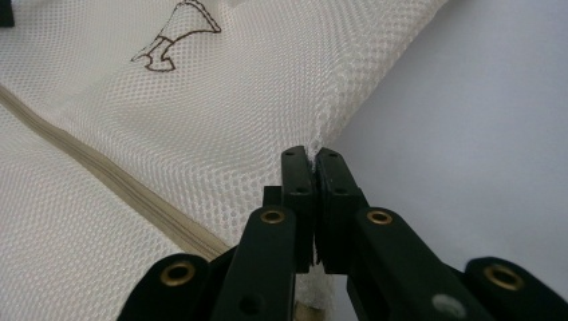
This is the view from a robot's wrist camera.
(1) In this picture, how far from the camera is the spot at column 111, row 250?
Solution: 15.1 cm
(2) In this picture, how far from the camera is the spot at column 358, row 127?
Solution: 17.8 cm
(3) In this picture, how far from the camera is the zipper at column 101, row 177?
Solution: 18.1 cm
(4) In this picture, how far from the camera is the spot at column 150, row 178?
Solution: 16.6 cm
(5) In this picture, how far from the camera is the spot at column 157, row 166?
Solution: 16.7 cm
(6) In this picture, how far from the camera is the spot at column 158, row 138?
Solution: 18.4 cm
